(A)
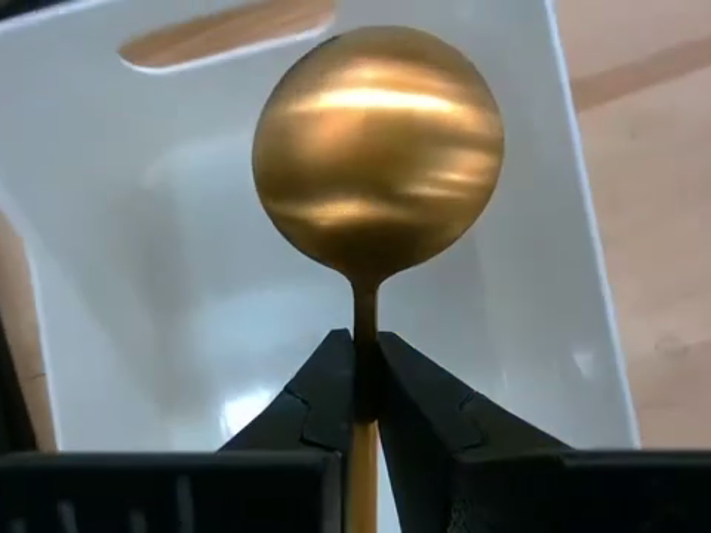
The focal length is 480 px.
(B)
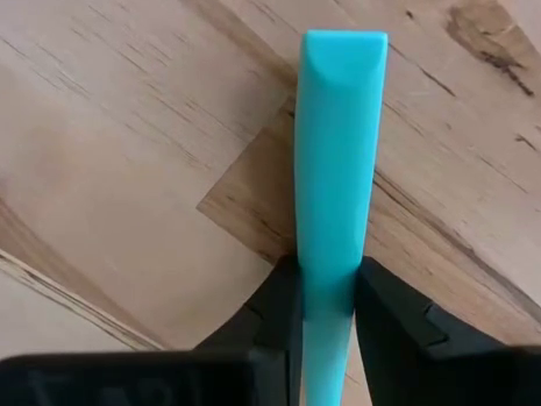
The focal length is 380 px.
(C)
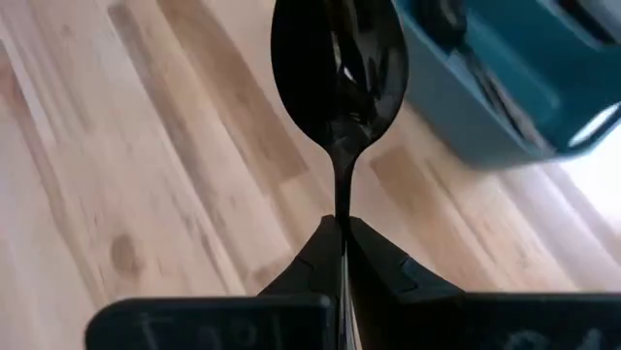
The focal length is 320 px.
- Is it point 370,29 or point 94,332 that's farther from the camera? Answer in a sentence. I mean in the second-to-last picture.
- Point 94,332 is the farther one.
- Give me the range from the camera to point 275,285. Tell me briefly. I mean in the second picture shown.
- Around 8.4 cm.
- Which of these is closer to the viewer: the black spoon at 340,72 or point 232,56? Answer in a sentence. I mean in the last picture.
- The black spoon at 340,72 is closer to the camera.
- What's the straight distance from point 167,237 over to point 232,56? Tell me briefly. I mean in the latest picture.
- ~16.3 cm
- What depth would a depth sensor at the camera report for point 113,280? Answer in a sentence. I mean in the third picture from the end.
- Point 113,280 sits about 15.9 cm away.
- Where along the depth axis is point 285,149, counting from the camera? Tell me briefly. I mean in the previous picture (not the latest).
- 8.8 cm from the camera.
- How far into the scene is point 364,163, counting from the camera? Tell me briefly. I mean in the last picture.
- Looks like 26.1 cm.
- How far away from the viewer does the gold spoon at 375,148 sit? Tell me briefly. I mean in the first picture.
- Around 8.8 cm.
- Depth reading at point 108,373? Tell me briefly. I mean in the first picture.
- Somewhere near 14.6 cm.
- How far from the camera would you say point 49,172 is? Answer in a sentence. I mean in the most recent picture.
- I'd estimate 24.0 cm.
